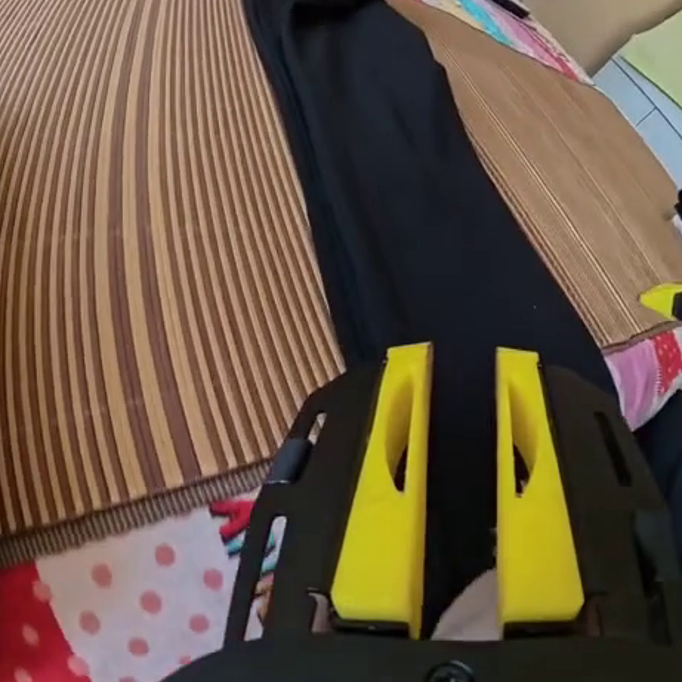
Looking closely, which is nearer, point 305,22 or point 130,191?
point 130,191

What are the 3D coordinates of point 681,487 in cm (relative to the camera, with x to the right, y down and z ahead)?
(39.5, 17.9, 36.4)

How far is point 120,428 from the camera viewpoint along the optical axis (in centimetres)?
20.9

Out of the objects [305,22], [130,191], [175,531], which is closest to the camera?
[175,531]

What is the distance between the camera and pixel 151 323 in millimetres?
244

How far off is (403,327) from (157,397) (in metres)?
0.168

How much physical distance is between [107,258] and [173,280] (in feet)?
0.154

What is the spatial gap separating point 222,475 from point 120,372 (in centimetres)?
7.9

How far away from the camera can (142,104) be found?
0.326m

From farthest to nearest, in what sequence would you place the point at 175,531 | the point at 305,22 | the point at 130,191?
the point at 305,22
the point at 130,191
the point at 175,531

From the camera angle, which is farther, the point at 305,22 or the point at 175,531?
the point at 305,22

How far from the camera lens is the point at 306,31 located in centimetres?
47.8

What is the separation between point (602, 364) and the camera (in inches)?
13.98

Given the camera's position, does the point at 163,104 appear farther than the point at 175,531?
Yes

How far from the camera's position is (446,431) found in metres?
0.266

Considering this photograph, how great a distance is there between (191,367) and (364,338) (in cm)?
11.3

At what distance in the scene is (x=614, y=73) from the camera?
1820 mm

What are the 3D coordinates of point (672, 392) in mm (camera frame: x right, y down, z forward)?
(445, 70, 443)

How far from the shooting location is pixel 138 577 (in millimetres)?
178

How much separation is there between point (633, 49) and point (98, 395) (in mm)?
2844

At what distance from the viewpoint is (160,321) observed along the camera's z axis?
24.6cm

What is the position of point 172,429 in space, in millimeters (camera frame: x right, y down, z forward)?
(-92, 45, 219)

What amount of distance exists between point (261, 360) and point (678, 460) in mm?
492
